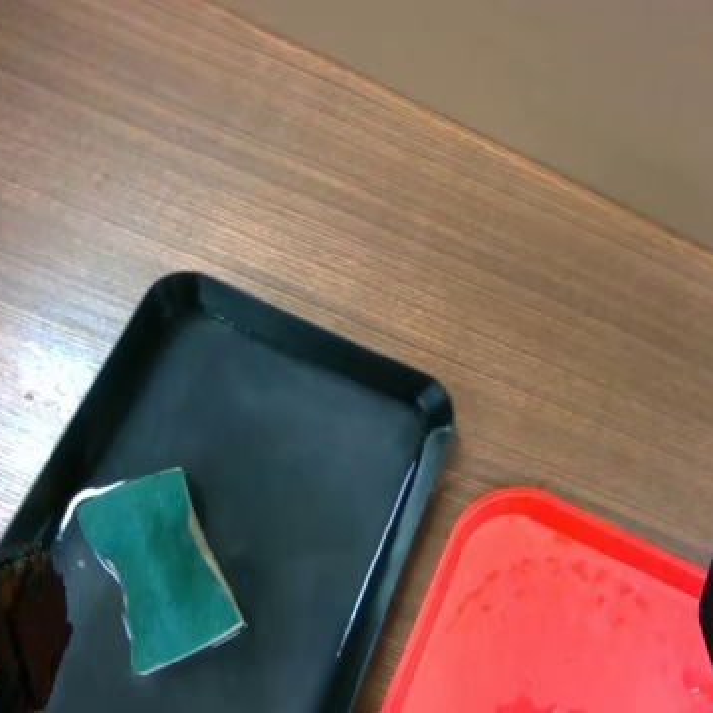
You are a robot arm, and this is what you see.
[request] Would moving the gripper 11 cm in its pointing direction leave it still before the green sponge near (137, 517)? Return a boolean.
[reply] true
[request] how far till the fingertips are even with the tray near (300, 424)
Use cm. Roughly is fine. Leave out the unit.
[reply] 25
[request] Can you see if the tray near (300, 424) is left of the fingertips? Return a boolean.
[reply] true
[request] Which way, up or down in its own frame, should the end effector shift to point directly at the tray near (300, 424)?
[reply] down
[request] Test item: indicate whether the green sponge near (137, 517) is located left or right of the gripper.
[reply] left
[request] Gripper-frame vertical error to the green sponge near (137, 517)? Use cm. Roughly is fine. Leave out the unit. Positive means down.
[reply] 14
